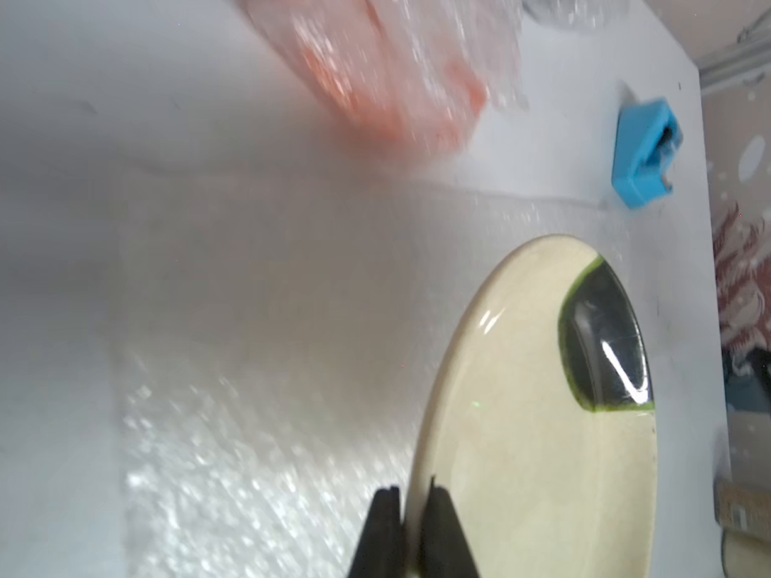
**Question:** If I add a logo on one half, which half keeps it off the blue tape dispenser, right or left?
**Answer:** Left

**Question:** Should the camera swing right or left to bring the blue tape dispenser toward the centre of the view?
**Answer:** Right

